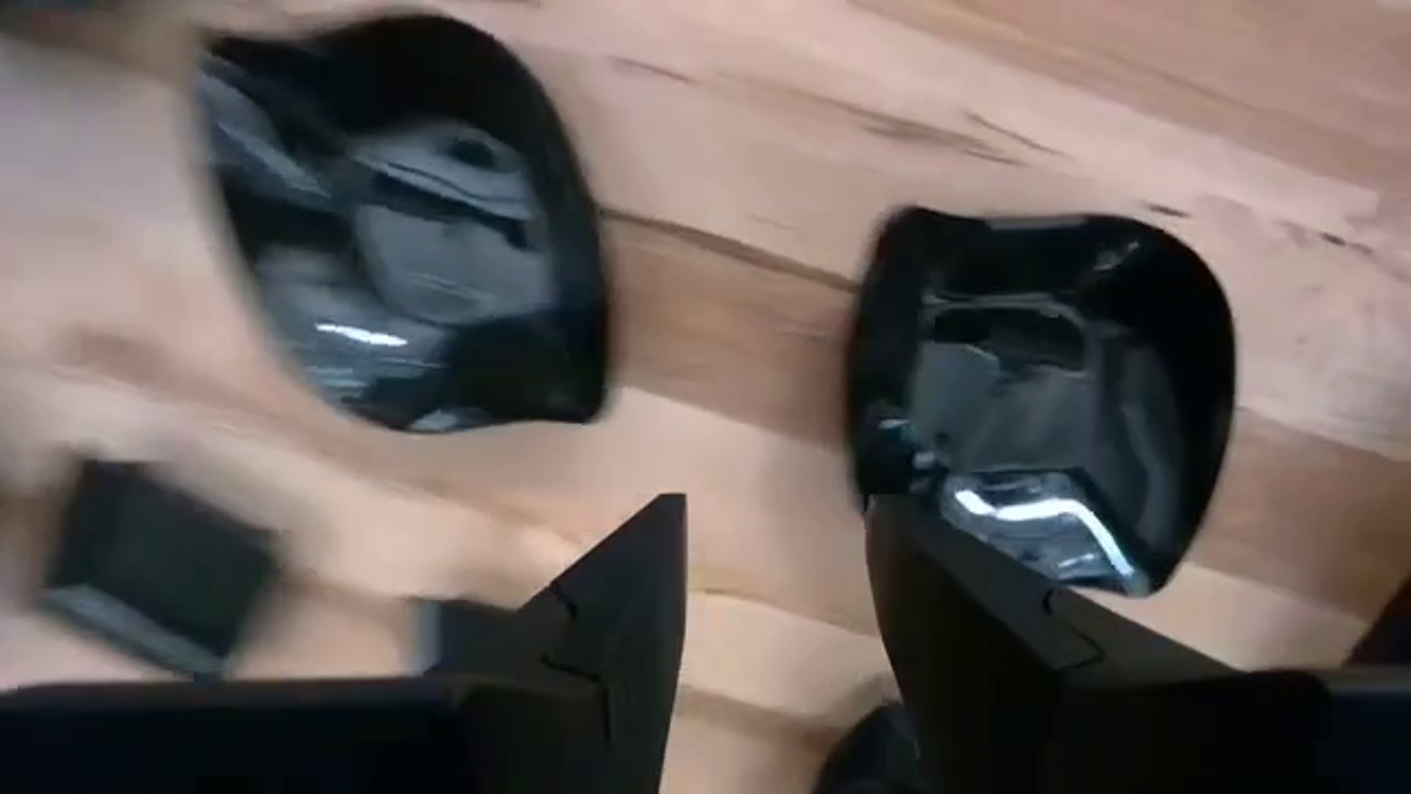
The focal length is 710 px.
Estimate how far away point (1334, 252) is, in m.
0.165
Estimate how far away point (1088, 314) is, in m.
0.162
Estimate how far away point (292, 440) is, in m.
0.200
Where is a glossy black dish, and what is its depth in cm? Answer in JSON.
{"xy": [408, 206], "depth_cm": 16.3}
